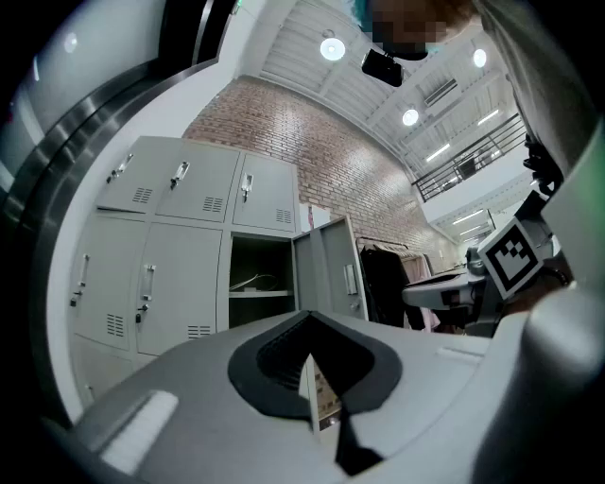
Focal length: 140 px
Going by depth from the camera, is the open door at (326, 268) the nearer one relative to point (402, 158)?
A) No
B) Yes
B)

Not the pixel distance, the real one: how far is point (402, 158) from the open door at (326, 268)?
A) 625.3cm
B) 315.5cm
A)

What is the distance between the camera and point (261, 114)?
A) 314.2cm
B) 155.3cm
B)

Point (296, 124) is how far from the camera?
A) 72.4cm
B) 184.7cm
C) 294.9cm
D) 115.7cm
B)

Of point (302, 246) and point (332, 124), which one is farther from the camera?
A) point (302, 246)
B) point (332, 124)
B)

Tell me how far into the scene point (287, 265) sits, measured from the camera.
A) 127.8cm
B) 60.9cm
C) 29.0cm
B)

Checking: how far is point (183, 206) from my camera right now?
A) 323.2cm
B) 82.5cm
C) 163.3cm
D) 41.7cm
D)

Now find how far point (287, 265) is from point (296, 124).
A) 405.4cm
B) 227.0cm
B)

